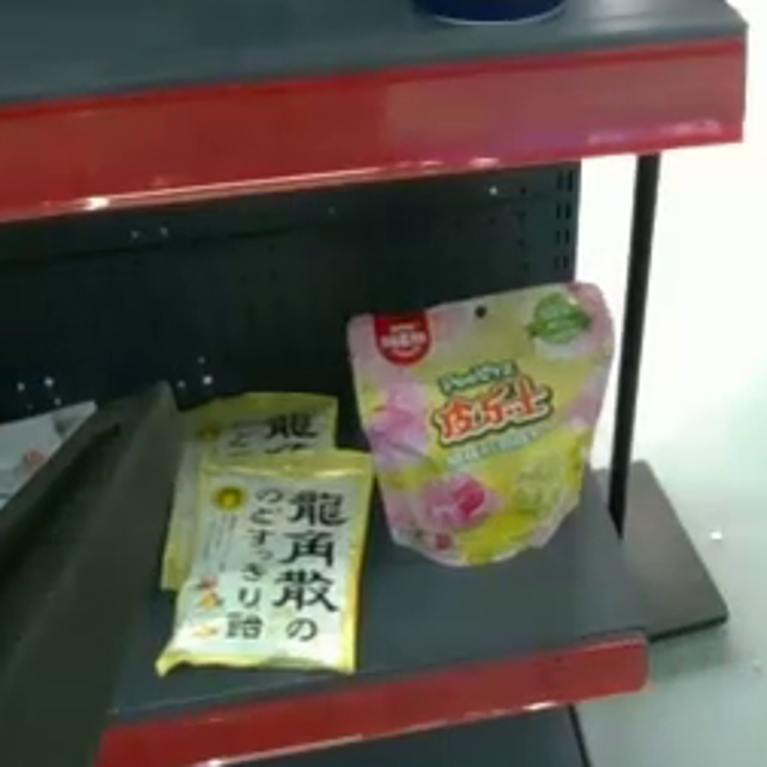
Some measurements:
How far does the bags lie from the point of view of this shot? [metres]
Approximately 0.675 metres
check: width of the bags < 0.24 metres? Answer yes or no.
Yes
